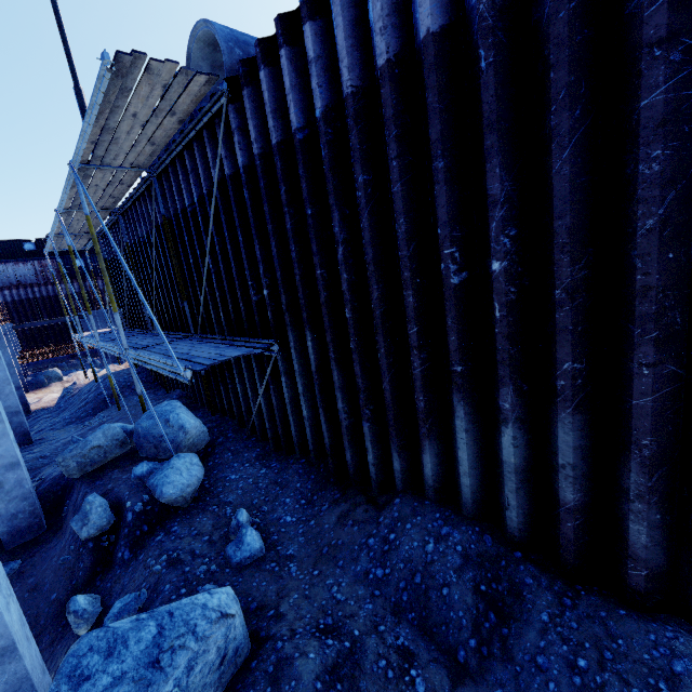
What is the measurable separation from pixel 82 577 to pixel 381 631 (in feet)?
17.3

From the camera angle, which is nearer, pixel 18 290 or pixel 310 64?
pixel 310 64

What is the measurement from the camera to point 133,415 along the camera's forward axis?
1044 cm

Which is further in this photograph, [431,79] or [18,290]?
[18,290]

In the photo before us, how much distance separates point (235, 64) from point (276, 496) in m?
7.63

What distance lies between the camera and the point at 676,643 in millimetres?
2652

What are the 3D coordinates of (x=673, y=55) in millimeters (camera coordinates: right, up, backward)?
(1933, 1716, -2045)

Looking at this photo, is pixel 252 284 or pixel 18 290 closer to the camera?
pixel 252 284

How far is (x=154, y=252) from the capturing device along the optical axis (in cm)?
956

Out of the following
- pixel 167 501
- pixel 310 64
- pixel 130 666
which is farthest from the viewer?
pixel 167 501

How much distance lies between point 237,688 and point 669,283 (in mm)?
4815

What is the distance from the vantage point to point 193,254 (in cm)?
791

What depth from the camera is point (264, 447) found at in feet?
24.6

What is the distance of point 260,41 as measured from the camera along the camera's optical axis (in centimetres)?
452

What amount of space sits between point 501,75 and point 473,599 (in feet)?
15.2

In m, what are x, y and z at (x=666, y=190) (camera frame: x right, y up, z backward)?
(2.04, 0.99, -2.20)

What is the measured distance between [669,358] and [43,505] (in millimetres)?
10441

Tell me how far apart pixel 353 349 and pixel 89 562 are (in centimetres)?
573

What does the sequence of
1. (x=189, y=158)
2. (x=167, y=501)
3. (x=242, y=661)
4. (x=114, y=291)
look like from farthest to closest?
1. (x=114, y=291)
2. (x=189, y=158)
3. (x=167, y=501)
4. (x=242, y=661)

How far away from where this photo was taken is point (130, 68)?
4.49 meters

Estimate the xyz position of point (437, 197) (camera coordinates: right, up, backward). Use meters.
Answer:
(0.87, 1.41, -3.29)

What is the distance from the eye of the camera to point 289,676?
3049 millimetres

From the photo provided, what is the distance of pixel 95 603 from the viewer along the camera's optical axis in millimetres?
5086
